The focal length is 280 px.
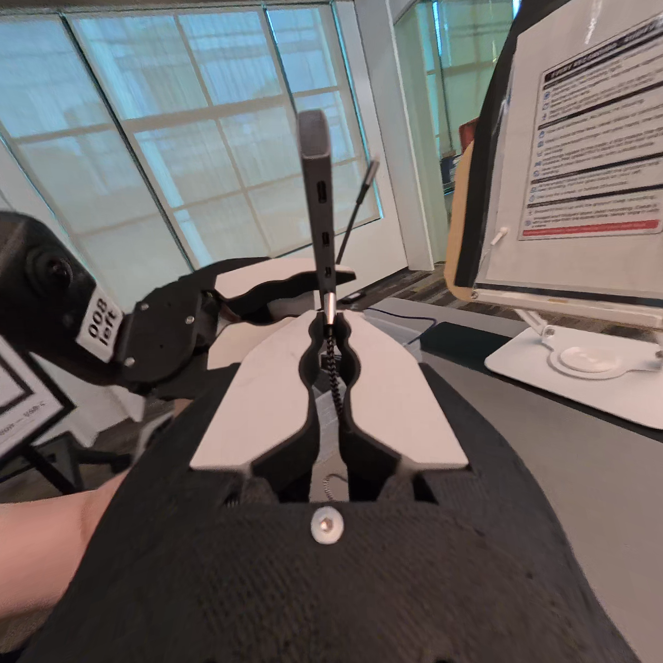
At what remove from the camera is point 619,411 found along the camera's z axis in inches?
12.83

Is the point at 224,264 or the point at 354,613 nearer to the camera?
the point at 354,613

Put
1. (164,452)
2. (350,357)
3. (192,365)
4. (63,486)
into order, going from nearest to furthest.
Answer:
(164,452) → (350,357) → (192,365) → (63,486)

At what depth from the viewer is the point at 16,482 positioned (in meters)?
1.95

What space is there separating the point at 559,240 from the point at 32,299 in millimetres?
445

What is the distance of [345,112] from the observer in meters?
3.03

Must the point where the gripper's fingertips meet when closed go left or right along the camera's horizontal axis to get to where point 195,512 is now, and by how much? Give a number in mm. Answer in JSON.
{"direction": "left", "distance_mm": 26}

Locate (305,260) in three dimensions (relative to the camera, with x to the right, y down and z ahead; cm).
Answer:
(-1.7, -4.5, 17.6)

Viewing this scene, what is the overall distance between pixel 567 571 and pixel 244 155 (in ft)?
10.71

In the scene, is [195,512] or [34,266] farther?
[34,266]

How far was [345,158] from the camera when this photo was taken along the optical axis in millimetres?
3141

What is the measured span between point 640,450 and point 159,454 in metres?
0.43

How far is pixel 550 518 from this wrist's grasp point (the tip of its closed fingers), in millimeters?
110

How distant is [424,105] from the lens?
2964 mm

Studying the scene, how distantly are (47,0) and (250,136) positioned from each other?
1.42 meters

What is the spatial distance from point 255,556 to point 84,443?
116.31 inches

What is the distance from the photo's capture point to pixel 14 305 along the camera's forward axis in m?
0.11

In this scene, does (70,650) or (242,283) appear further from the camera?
(242,283)

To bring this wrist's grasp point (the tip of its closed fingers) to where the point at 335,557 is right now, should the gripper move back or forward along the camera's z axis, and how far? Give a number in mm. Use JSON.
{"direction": "back", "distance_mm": 99}

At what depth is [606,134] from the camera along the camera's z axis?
0.27 m

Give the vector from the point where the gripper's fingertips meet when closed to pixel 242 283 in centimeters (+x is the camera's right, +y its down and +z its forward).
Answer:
(-5.5, -2.3, 3.2)

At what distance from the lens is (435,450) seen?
2.63 inches

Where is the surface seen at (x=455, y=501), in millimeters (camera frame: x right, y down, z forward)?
(26, 35, 57)

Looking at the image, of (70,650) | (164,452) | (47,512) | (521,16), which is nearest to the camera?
(70,650)

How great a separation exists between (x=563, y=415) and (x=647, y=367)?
0.14m

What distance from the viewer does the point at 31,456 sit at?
65.6 centimetres

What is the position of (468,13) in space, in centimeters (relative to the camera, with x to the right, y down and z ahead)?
(169.5, -395.0, 345.3)
